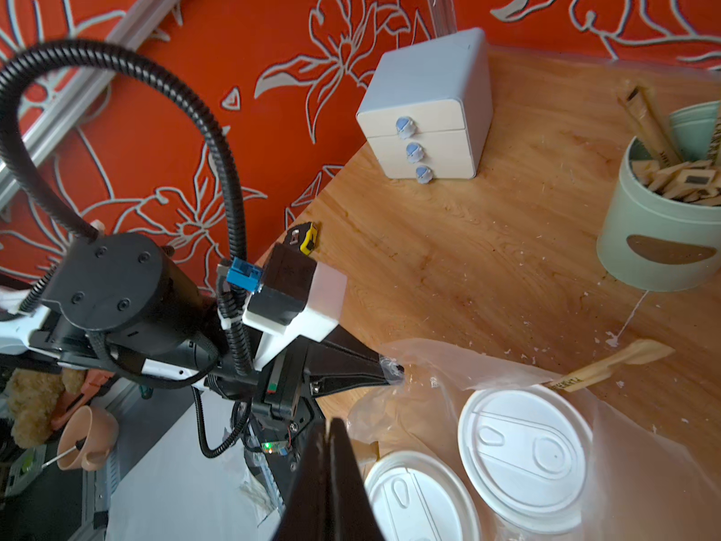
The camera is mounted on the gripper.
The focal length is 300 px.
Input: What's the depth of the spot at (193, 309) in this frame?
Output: 20.1 cm from the camera.
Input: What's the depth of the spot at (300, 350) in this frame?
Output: 21.6 cm from the camera.
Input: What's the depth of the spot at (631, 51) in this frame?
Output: 53.7 cm from the camera.
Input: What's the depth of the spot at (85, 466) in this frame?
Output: 58.6 cm from the camera.
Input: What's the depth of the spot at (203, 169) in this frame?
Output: 57.7 cm from the camera.
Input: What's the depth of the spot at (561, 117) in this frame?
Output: 53.8 cm from the camera.
